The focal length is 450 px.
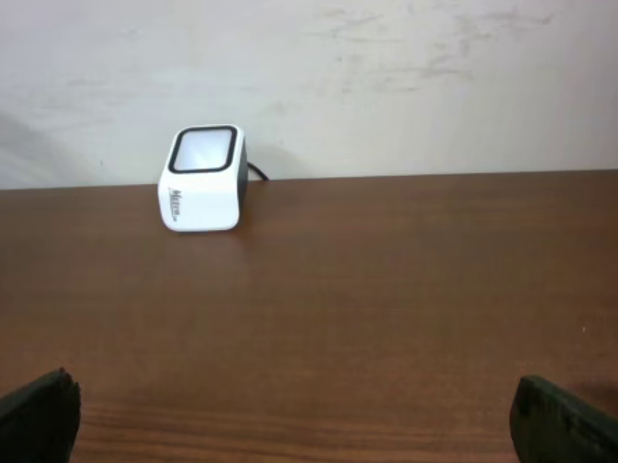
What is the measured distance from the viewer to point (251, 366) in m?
0.334

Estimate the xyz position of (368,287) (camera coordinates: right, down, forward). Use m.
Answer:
(0.053, 0.051, 0.408)

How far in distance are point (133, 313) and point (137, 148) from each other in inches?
12.42

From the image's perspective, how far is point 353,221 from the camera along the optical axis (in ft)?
1.700

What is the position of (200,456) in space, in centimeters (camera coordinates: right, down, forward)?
(-6.6, 13.7, 27.2)

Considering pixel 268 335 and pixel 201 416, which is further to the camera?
pixel 268 335

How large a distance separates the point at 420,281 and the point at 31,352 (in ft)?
1.100

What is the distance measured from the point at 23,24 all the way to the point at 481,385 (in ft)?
2.143

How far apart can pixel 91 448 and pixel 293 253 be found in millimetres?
250

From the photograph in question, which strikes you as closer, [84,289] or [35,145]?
[84,289]

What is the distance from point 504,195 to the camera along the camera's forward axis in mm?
553

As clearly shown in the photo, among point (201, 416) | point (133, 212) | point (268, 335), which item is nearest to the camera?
point (201, 416)

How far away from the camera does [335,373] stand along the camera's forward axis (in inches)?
12.72

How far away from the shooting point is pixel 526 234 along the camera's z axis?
18.59 inches

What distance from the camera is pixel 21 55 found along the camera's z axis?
0.576m

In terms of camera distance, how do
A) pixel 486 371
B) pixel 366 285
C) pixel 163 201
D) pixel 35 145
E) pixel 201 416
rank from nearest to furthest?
pixel 201 416, pixel 486 371, pixel 366 285, pixel 163 201, pixel 35 145

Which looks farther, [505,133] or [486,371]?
[505,133]

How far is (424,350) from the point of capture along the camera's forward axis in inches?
13.29

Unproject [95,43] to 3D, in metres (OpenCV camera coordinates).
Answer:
(-0.272, -0.239, 0.565)

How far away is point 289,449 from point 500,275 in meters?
0.249

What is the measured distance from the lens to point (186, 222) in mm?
509

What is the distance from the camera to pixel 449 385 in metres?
0.308

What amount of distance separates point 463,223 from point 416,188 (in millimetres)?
101
